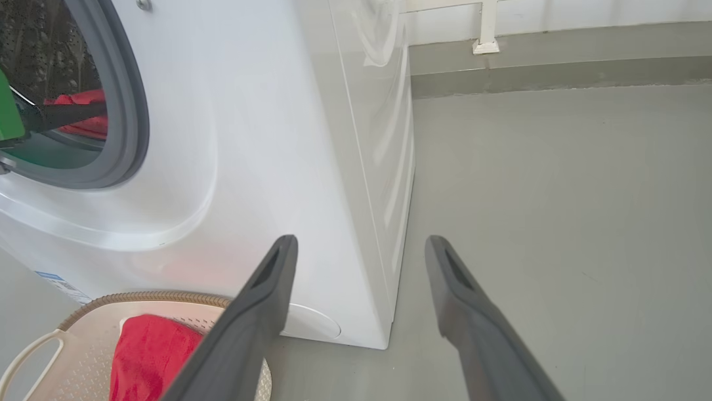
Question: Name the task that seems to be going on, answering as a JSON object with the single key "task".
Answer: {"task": "moving laundry between a basket and a washing machine"}

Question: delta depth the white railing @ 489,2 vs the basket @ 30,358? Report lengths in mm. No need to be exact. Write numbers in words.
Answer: Four hundred twenty-four millimetres.

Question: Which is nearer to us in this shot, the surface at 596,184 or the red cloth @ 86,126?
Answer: The red cloth @ 86,126.

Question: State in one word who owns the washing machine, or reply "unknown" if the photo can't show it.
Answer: Unknown

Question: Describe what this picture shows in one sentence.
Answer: A gripper's two dark gray fingers are in front of a white front-loading washing machine on a gray floor, with a pale basket holding a red cloth at the lower left and another red item visible at the machine's round opening.

